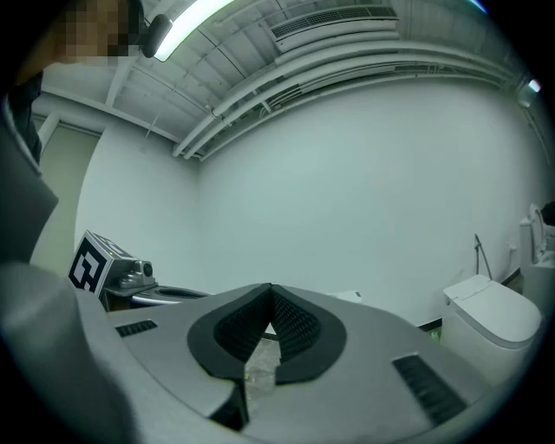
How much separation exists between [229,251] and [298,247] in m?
0.806

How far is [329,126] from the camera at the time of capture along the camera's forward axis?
1045mm

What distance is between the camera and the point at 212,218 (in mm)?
1621

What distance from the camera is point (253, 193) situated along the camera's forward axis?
135.4cm

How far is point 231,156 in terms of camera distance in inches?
61.92

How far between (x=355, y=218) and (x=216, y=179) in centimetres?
168.5

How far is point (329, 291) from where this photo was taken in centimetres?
94.8

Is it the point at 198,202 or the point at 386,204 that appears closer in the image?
the point at 386,204

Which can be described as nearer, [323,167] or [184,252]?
[323,167]

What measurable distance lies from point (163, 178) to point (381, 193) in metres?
2.399

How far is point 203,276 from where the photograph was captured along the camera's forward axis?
5.419ft

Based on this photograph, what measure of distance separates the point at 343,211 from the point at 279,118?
126.6 centimetres

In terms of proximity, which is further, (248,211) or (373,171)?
(248,211)

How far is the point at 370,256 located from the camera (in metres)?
0.846

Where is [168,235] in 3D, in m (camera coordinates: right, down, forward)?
(-1.304, 0.176, 1.365)

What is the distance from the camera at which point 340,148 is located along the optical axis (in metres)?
0.997

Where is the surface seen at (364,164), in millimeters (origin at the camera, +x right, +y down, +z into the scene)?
(746, -469, 905)

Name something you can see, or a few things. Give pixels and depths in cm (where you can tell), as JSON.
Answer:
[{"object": "white toilet", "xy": [490, 316]}, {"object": "white wall", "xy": [347, 173], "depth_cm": 96.5}]
